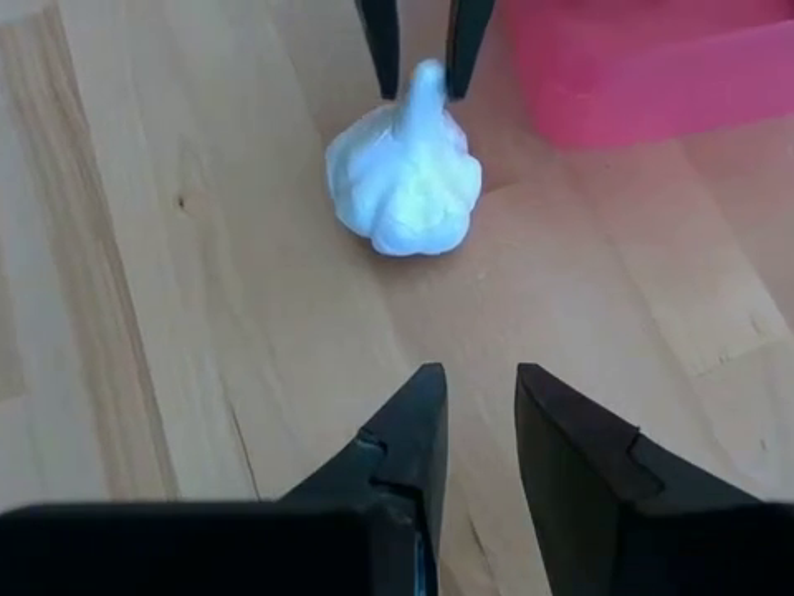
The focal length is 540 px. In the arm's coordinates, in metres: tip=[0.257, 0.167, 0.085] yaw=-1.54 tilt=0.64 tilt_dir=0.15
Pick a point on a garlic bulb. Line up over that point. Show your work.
Garlic bulb: at (401, 164)
Where the gripper would land: (490, 415)
Error right in the picture ≈ -0.027 m
Error up in the picture ≈ 0.079 m
Picture right, in the arm's axes = (cos(yaw), sin(yaw)) = (cos(-1.54), sin(-1.54)) = (0.031, -1.000)
Picture up, in the arm's axes = (-sin(yaw), cos(yaw)) = (1.000, 0.031)
Move = error right × picture right + error up × picture up = -0.027 × (0.031, -1.000) + 0.079 × (1.000, 0.031) = (0.078, 0.029) m
New position = tip + move = (0.257, 0.167) + (0.078, 0.029) = (0.335, 0.196) m
Length of the move = √(0.078² + 0.029²) = 0.083 m
Lined up before moving (within 0.02 m)? 0.083 ≥ 0.02, so no
